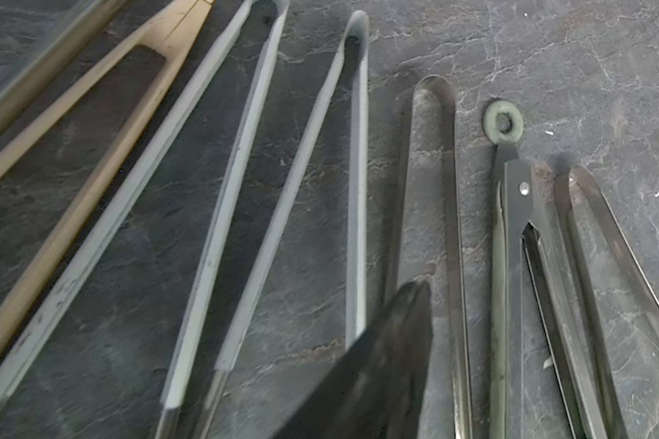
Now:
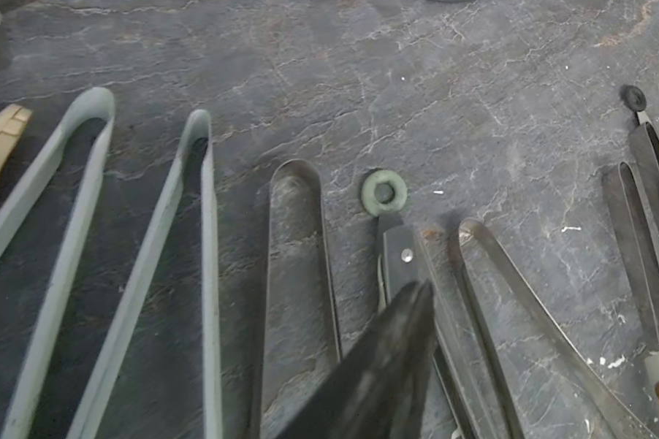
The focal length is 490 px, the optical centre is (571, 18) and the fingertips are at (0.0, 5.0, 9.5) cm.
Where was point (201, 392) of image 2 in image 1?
[343, 271]
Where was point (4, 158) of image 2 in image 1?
[201, 23]
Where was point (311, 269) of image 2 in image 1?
[436, 180]
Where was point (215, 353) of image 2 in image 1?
[364, 241]
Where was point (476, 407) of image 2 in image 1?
[572, 341]
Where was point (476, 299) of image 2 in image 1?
[579, 241]
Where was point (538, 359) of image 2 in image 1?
[624, 312]
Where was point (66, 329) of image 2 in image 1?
[242, 189]
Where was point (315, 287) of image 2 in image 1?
[439, 198]
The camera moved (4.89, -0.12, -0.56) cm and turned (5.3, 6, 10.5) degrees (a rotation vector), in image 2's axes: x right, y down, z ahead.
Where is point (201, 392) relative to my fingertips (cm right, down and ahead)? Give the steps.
Match in image 1: (343, 271)
Lens distortion: small
Without the rotation = (343, 271) rotated by (-5.3, -6, -10.5) degrees = (323, 395)
Disparity in x = 323 - 201 = 122 px
Pixels from centre = 323 - 571 = -248 px
Depth = (focal length * move right - pixels from centre * move ahead) / disparity = (490 * 4.89 - (-248) * (-0.56)) / 122 = (2396.1 - 138.88) / 122 = 2257.22 / 122 = 18.5 cm
Right of the camera ≈ -14.0 cm
Down from the camera ≈ 13.3 cm
From the fingertips = (right, down, depth) - fingertips = (-14.0, 13.3, 18.5) - (0.0, 5.0, 9.5) = (-14.0, 8.3, 9.0) cm
Is that point where the fingertips would close? no
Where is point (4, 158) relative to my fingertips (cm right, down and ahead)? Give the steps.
Match in image 1: (201, 23)
Lens distortion: small
Without the rotation = (201, 23) rotated by (-5.3, -6, -10.5) degrees = (120, 151)
Disparity in x = 120 - 4 = 116 px
Pixels from centre = 120 - 571 = -451 px
Depth = (focal length * move right - pixels from centre * move ahead) / disparity = (490 * 4.89 - (-451) * (-0.56)) / 116 = (2396.1 - 252.56) / 116 = 2143.54 / 116 = 18.5 cm
Right of the camera ≈ -21.5 cm
Down from the camera ≈ 5.0 cm
From the fingertips = (right, down, depth) - fingertips = (-21.5, 5.0, 18.5) - (0.0, 5.0, 9.5) = (-21.5, 0.0, 9.0) cm
Is that point where the fingertips would close? no
